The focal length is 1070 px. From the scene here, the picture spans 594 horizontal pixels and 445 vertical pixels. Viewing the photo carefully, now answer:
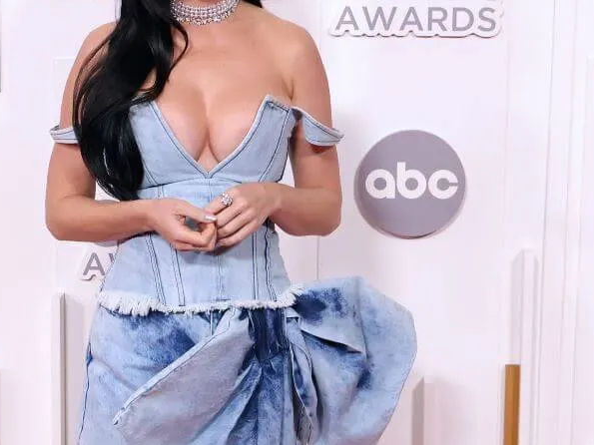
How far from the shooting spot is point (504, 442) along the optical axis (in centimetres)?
238

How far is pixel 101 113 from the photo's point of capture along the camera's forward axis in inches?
62.3

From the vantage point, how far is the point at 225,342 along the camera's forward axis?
1.51 m

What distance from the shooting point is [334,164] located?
5.83ft

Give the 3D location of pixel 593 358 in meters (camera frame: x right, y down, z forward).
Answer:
(0.64, 0.30, 2.39)

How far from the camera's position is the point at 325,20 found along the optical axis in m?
2.22

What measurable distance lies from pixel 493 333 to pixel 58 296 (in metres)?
0.94

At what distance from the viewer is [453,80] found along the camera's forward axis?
7.42 feet

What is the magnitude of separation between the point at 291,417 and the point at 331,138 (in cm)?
44

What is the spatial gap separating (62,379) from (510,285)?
0.98 metres

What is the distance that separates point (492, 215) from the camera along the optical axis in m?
2.32

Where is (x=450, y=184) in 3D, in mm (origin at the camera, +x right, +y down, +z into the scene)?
(322, -82, 2285)

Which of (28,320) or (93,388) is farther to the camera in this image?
(28,320)

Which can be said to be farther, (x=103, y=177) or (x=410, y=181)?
(x=410, y=181)

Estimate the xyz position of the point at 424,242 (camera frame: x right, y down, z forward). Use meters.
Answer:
(0.27, 0.04, 2.32)

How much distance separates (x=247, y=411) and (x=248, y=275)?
202mm

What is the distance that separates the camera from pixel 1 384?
231 cm

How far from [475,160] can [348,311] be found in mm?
738

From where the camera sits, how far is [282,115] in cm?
165

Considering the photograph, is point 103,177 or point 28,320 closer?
point 103,177

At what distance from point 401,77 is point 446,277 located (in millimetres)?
442
